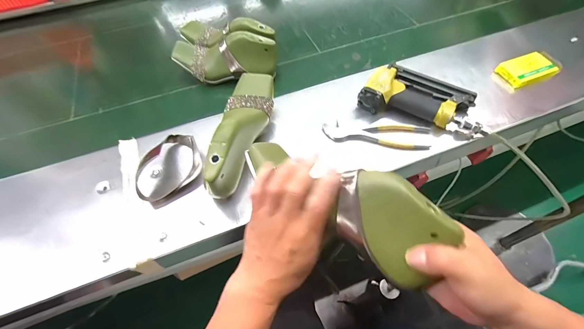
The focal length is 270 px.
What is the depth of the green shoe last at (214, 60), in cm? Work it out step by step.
Opposite edges: (171, 58), (276, 42)
True size ≈ 24.5 cm
Size in the image = √((276 − 171)² + (58 − 42)²) = 106 px
Distance = focal length × true size / size in the image = 270 × 24.5 / 106 = 62.4 cm
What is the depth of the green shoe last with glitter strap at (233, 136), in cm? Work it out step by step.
Opposite edges: (267, 74), (210, 194)
True size ≈ 22.5 cm
Size in the image = √((267 − 210)² + (194 − 74)²) = 133 px
Distance = focal length × true size / size in the image = 270 × 22.5 / 133 = 45.7 cm
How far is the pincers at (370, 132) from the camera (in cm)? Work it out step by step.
Opposite edges: (321, 127), (428, 134)
True size ≈ 20.0 cm
Size in the image = √((428 − 321)² + (134 − 127)²) = 107 px
Distance = focal length × true size / size in the image = 270 × 20.0 / 107 = 50.5 cm
